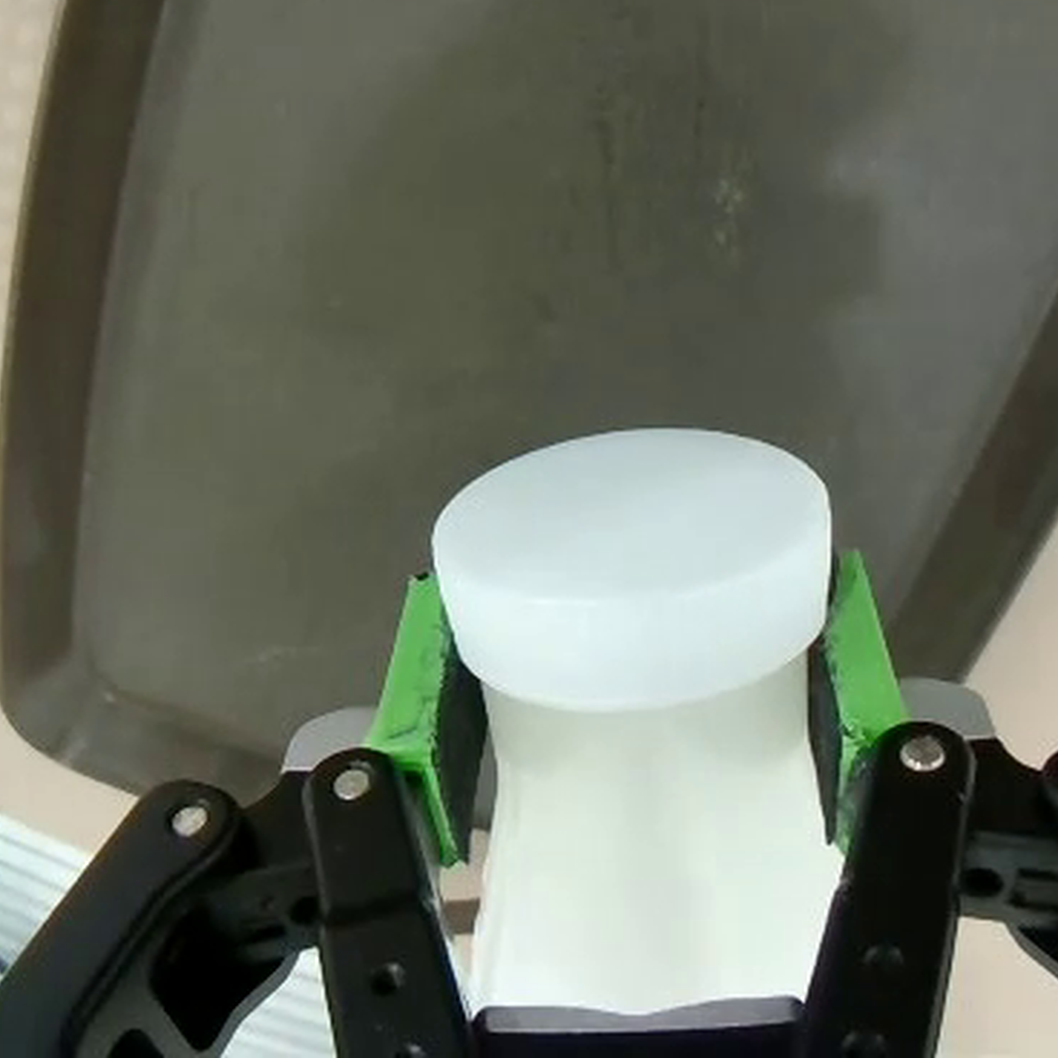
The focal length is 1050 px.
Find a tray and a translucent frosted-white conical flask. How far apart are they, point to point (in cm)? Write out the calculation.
Tray: pixel (562, 58), depth ≈ 24.5 cm
Translucent frosted-white conical flask: pixel (633, 582), depth ≈ 11.9 cm
Gap across the image ≈ 10.4 cm
Depth gap = 24.5 - 11.9 = 12.6 cm
Distance = √(gap across the image² + depth gap²) = √(10.4² + 12.6²) = 16.3 cm
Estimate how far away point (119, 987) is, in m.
0.073
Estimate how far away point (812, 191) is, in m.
0.259
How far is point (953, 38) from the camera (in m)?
0.243
